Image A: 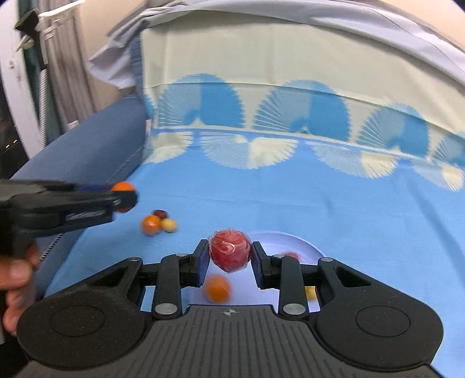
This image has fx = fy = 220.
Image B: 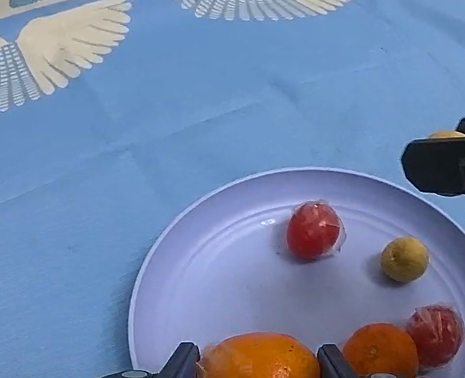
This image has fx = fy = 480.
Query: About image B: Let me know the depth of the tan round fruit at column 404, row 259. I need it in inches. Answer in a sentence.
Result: Relative to the camera, the tan round fruit at column 404, row 259 sits at a depth of 9.9 inches.
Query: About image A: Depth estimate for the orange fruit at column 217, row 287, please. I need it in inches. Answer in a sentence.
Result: From where the picture was taken, the orange fruit at column 217, row 287 is about 10.3 inches away.
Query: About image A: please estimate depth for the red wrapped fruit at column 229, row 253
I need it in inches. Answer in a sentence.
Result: The distance between the lens and the red wrapped fruit at column 229, row 253 is 5.2 inches.
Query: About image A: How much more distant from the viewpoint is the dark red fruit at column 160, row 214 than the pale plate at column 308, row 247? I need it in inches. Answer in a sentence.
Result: The distance from the camera to the dark red fruit at column 160, row 214 minus the distance to the pale plate at column 308, row 247 comes out to 3.6 inches.
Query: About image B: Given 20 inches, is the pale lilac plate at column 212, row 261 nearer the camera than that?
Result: yes
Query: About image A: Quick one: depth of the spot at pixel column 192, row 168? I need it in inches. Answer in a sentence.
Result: The spot at pixel column 192, row 168 sits 21.6 inches from the camera.
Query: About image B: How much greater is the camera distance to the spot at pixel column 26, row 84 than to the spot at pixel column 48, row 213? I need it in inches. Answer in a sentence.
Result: From the camera, the spot at pixel column 26, row 84 is more distant than the spot at pixel column 48, row 213 by 4.1 inches.
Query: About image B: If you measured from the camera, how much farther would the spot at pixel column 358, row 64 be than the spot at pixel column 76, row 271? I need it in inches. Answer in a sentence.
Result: Relative to the camera, the spot at pixel column 358, row 64 is deeper than the spot at pixel column 76, row 271 by 6.0 inches.
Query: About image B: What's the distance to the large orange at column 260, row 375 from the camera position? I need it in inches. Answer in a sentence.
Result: Looking through the camera, the large orange at column 260, row 375 is about 4.9 inches away.
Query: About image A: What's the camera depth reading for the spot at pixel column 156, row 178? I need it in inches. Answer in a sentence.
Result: The spot at pixel column 156, row 178 is at a depth of 20.8 inches.
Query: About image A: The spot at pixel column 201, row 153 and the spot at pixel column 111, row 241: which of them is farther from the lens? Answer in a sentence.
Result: Between the spot at pixel column 111, row 241 and the spot at pixel column 201, row 153, the one that lies farther from the camera is the spot at pixel column 201, row 153.
